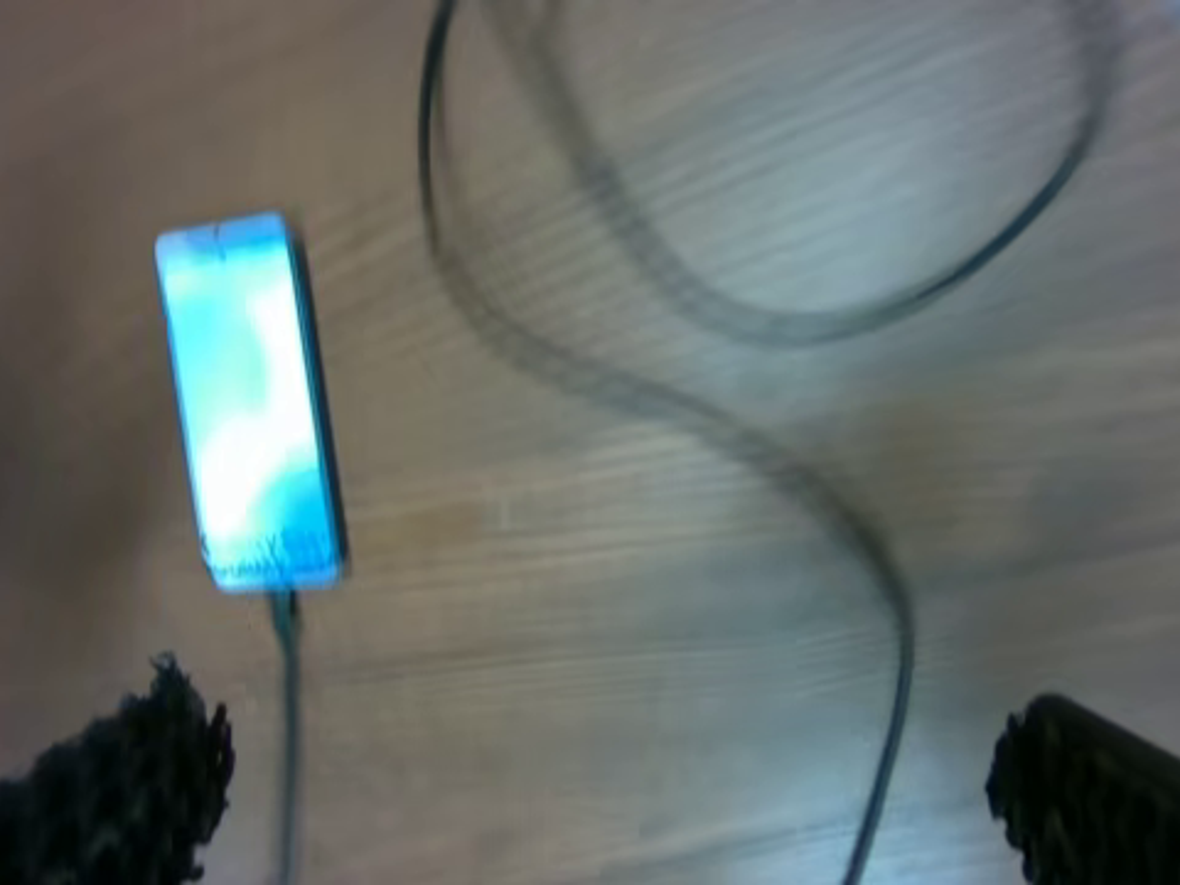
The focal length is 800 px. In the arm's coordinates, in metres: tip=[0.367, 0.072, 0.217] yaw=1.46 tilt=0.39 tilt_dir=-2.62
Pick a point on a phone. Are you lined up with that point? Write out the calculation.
Phone: at (232, 269)
Where the gripper would land: (773, 465)
Offset right in the image ≈ -0.241 m
Offset up in the image ≈ 0.081 m
Image right, in the arm's axes = (cos(yaw), sin(yaw)) = (cos(1.46), sin(1.46)) = (0.111, 0.994)
Image up, in the arm's axes = (-sin(yaw), cos(yaw)) = (-0.994, 0.111)
Move = offset right × image right + offset up × image up = -0.241 × (0.111, 0.994) + 0.081 × (-0.994, 0.111) = (-0.107, -0.231) m
New position = tip + move = (0.367, 0.072) + (-0.107, -0.231) = (0.260, -0.159) m
Distance to move = √((-0.107)² + (-0.231)²) = 0.255 m
Lined up (within 0.02 m)? 0.255 ≥ 0.02, so no
